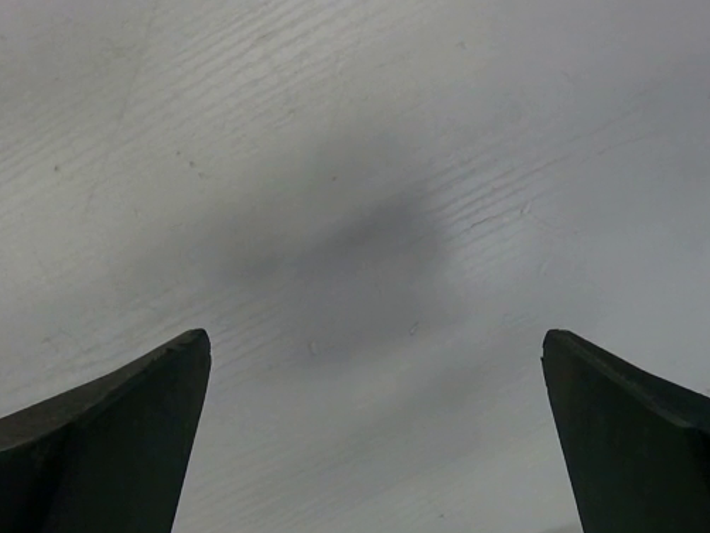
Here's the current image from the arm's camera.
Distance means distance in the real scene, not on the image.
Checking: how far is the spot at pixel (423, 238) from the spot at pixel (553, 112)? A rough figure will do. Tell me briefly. approx 0.06 m
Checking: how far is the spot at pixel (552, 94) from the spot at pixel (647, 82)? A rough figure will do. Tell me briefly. approx 0.03 m
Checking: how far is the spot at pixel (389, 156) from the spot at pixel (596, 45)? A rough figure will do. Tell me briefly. approx 0.08 m
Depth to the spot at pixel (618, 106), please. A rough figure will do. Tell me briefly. 0.19 m, roughly.
